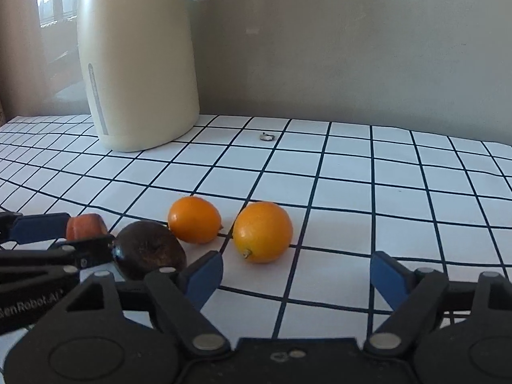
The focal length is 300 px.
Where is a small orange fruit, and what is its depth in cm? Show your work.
Pixel: (264, 226)
Edges: (241, 253), (284, 210)
Size in pixels = sqrt((284 - 241)^2 + (253 - 210)^2) = 61 px
Physical size ≈ 3.5 cm
Depth = focal length * physical size / size in pixels = 300 * 3.5 / 61 = 17.2 cm
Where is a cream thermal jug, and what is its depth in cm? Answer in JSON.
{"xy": [134, 37], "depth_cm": 22.6}
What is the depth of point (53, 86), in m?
0.414
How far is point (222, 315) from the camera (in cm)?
14.6
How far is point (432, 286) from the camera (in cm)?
8.1
